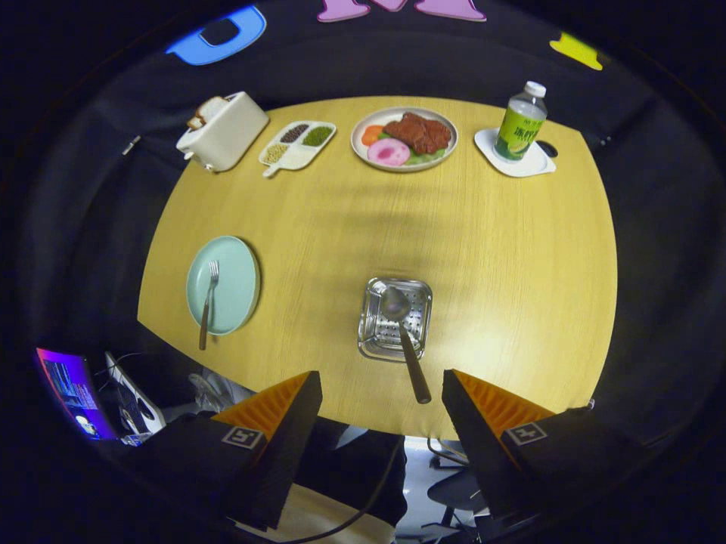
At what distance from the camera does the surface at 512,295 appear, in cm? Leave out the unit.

31.0

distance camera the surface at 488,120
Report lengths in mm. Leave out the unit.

402

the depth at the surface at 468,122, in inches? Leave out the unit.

16.1

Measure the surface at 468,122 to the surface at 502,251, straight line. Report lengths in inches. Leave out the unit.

14.0

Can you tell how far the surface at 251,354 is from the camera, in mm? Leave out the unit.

403

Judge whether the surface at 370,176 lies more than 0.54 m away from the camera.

No.

